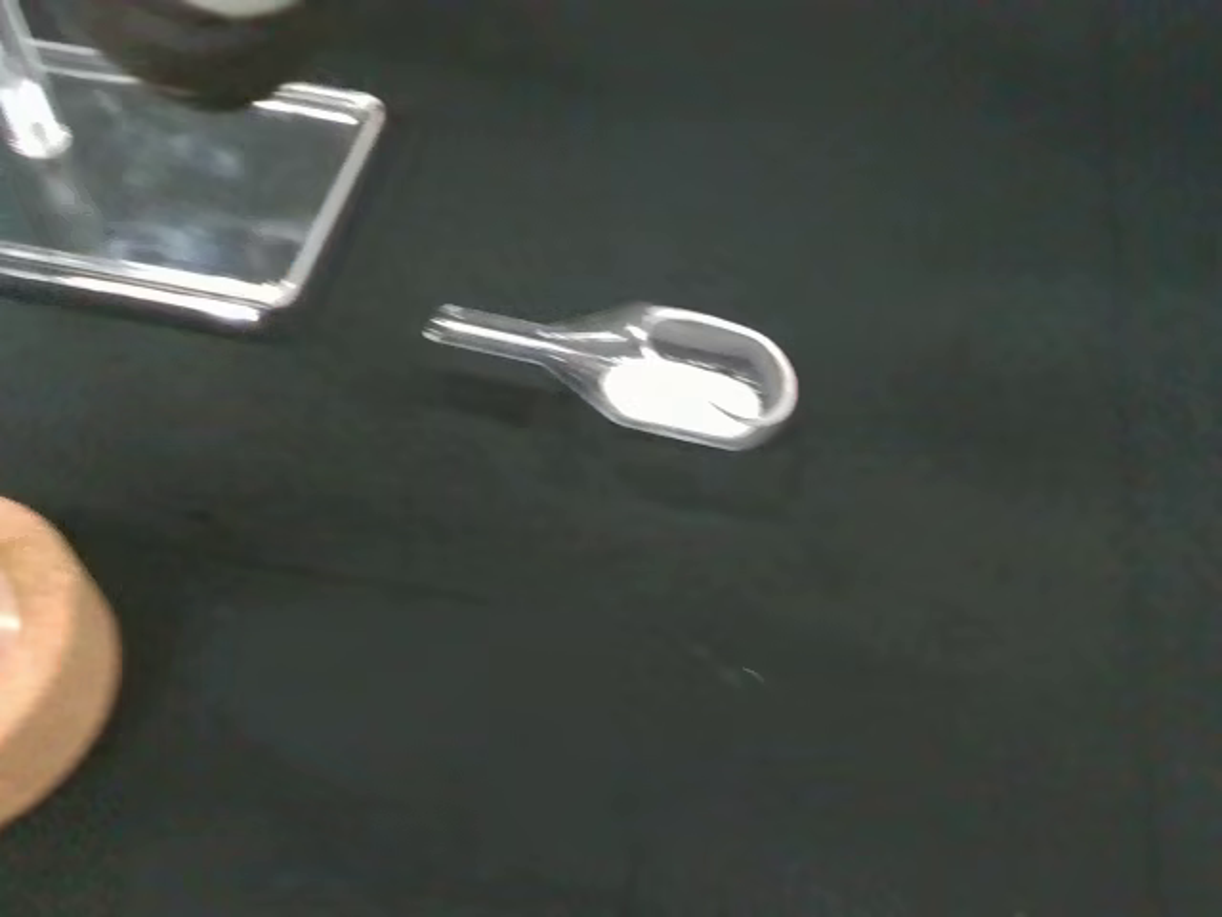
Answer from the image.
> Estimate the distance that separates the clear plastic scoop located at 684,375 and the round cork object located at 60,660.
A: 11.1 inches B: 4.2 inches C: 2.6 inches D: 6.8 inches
D
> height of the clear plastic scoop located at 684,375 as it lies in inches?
0.8 inches
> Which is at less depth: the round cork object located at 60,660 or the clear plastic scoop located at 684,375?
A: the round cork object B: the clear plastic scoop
A
